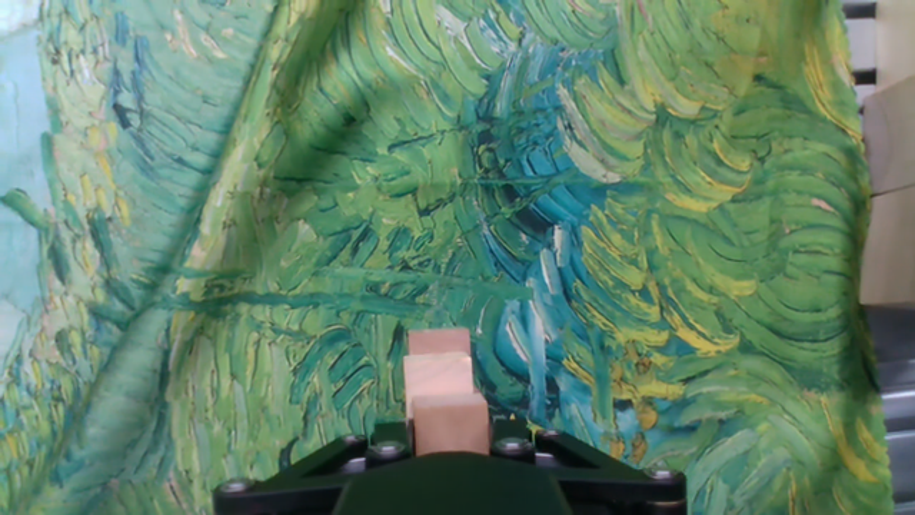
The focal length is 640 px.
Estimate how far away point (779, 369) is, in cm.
35.7
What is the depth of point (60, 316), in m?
0.323
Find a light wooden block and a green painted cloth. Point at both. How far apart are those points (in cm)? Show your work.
Light wooden block: pixel (431, 341), depth ≈ 31.4 cm
Green painted cloth: pixel (558, 173), depth ≈ 35.6 cm
Offset across the image ≈ 11.0 cm
Depth offset = 35.6 − 31.4 = 4.2 cm
Total distance = √(offset across the image² + depth offset²) = √(11.0² + 4.2²) = 11.8 cm
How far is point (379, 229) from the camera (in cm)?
34.2
